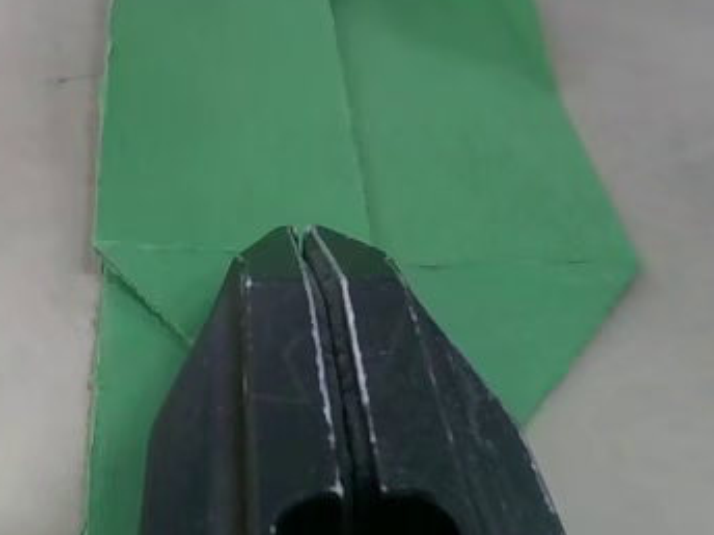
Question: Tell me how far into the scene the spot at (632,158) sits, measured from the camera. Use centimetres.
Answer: About 14 cm

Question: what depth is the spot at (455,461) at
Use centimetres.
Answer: About 6 cm

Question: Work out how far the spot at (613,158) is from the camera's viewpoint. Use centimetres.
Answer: About 13 cm

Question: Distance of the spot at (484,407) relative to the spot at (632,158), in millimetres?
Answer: About 79 mm

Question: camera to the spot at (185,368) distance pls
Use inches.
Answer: About 3 in

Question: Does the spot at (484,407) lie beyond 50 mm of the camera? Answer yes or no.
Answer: Yes

